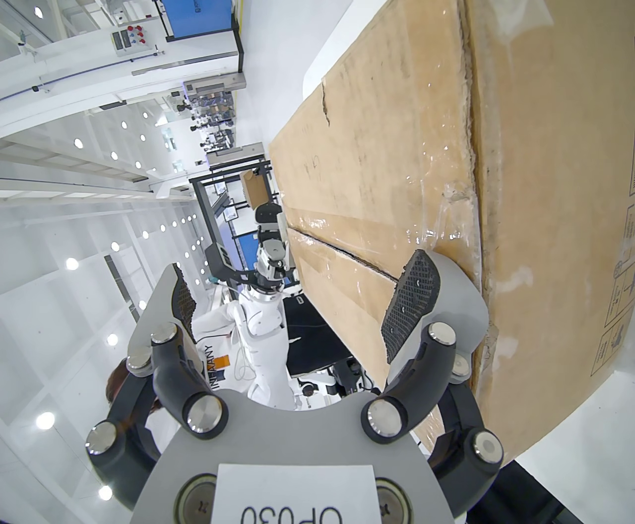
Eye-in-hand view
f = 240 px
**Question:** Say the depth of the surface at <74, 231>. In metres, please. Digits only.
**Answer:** 4.272

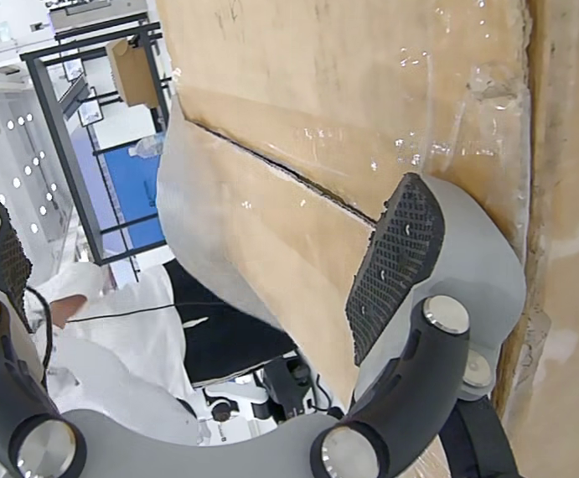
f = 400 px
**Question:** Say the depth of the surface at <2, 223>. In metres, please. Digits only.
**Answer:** 0.093

